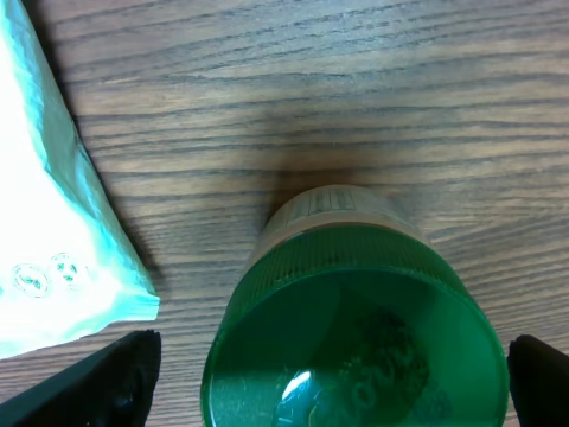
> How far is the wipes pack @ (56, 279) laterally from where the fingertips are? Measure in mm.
102 mm left.
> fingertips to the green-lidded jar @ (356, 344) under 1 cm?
No.
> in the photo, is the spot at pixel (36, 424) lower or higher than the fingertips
Lower.
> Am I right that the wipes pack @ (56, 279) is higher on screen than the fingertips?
Yes.
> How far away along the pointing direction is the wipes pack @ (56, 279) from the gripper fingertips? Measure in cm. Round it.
4 cm.
